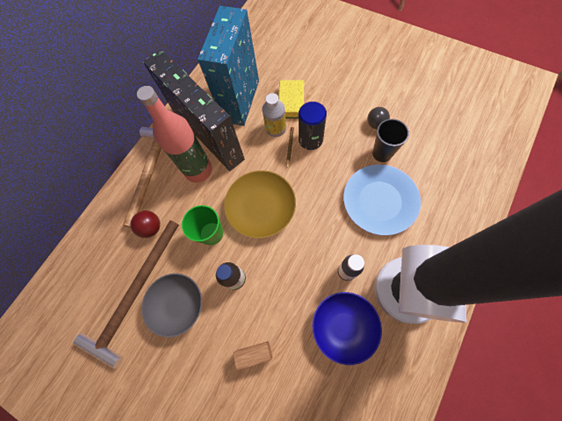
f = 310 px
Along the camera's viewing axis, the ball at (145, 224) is 72.3 cm out.
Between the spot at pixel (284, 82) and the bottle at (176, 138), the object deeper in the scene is the spot at pixel (284, 82).
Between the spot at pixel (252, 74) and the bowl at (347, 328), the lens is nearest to the bowl at (347, 328).
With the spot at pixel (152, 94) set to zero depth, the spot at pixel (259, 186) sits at 25.4 cm.
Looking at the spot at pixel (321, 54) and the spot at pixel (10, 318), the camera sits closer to the spot at pixel (10, 318).
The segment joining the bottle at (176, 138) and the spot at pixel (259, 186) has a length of 24.3 cm.
